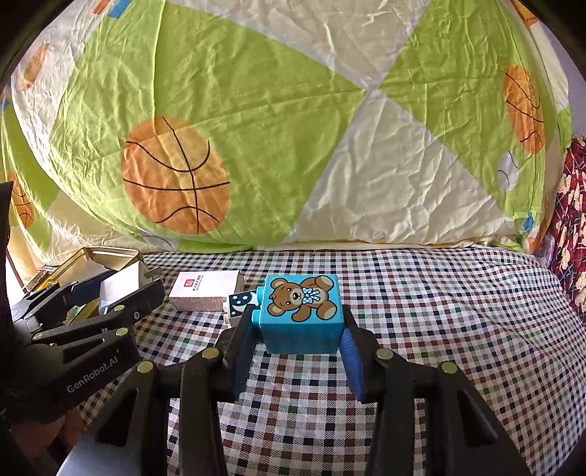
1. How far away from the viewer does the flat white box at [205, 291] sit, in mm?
The depth is 211 millimeters.
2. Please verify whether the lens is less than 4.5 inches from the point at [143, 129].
no
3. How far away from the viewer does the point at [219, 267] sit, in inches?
Roughly 11.4 inches.
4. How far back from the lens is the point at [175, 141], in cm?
Close to 20.7 centimeters.
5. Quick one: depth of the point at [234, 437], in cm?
Approximately 11.2 centimeters.
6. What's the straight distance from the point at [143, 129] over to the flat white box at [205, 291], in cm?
My estimate is 20.8 centimeters.
